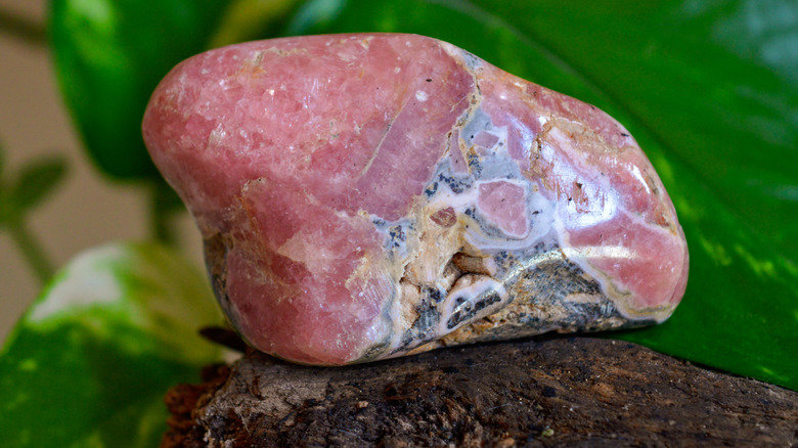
the rhodochrosite specimen at (409,197) z distance from camera: 4 inches
range to pixel (19,133): 7 inches
distance camera to the green leaf at (37,182): 6 inches
camera depth of pixel (501,334): 4 inches
pixel (324,19) distance to camera: 5 inches
pixel (83,38) distance from viewpoint: 5 inches
